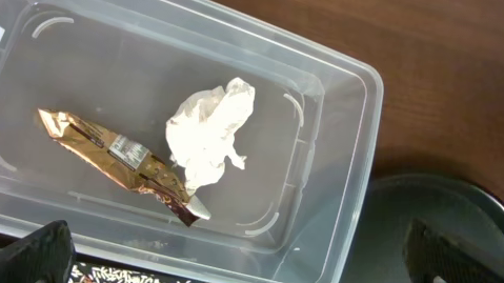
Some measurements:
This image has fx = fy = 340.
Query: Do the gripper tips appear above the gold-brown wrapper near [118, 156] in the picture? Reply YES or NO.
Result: NO
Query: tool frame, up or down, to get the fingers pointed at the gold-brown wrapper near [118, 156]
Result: down
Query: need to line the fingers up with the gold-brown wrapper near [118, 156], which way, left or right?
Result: left
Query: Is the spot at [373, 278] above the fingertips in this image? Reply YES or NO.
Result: NO
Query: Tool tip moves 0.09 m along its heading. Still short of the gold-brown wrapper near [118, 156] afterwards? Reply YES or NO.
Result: YES
